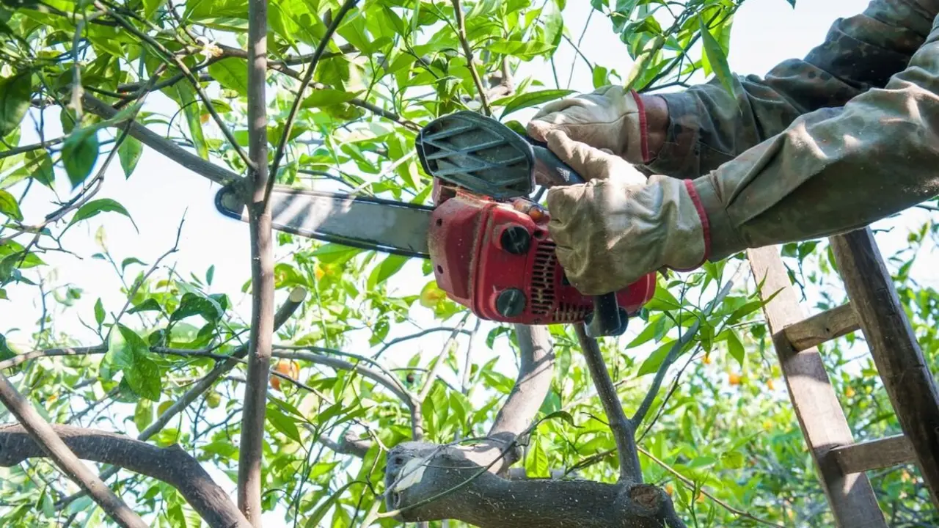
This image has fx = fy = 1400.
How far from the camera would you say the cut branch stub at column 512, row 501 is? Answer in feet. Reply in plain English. The depth of the cut branch stub at column 512, row 501 is 5.0 ft.
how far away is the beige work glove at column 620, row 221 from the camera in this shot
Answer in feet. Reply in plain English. From the viewpoint of this photo, the beige work glove at column 620, row 221 is 4.7 ft away.
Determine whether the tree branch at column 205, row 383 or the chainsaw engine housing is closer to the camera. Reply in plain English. Looking at the tree branch at column 205, row 383 and the chainsaw engine housing, what sits nearer the lens is the chainsaw engine housing.
